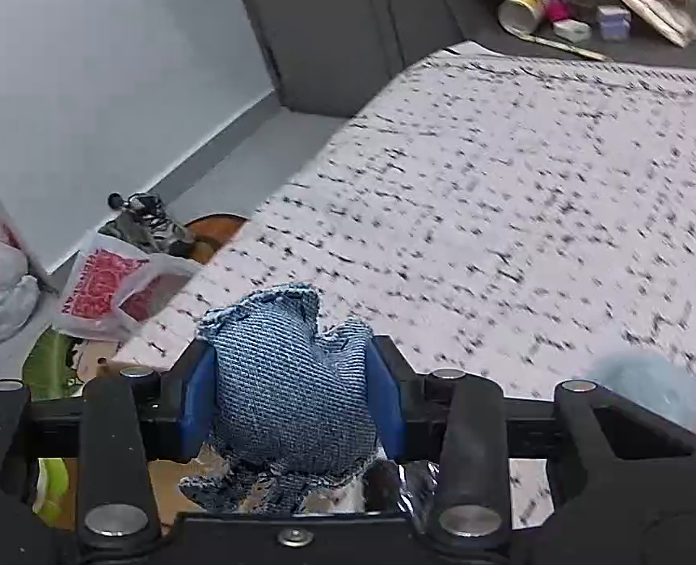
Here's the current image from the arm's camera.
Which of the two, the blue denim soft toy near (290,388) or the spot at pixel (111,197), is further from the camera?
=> The spot at pixel (111,197).
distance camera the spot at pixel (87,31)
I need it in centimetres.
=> 125 cm.
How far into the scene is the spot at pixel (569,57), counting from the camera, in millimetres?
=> 746 mm.
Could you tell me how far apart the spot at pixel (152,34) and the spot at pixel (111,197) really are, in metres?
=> 0.44 m.
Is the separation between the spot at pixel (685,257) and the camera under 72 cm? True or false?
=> True.
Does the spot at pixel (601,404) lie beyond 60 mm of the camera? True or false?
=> True.
